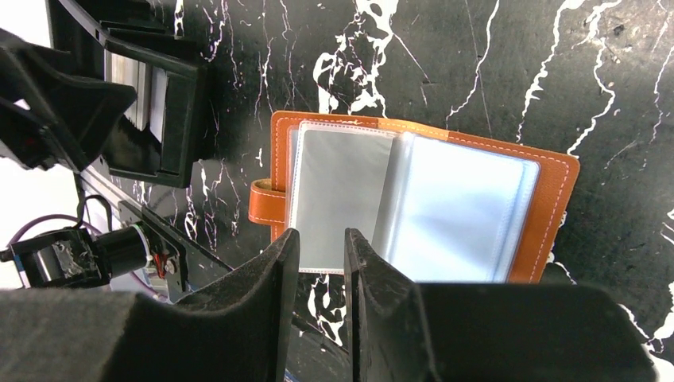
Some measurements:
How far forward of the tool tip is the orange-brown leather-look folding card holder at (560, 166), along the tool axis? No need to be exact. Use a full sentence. The along-axis distance from the fingertips to the orange-brown leather-look folding card holder at (560, 166) works out to 2 centimetres.
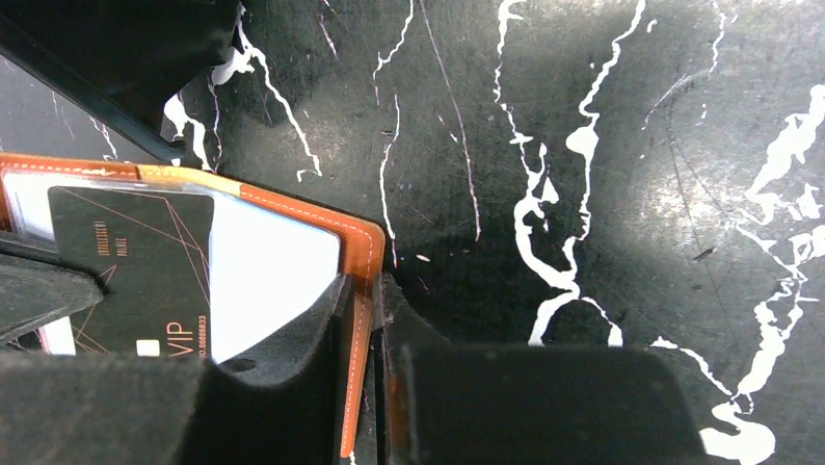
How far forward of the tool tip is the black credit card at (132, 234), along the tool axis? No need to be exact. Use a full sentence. The along-axis distance from the fingertips to the black credit card at (132, 234) works out to 3 centimetres.
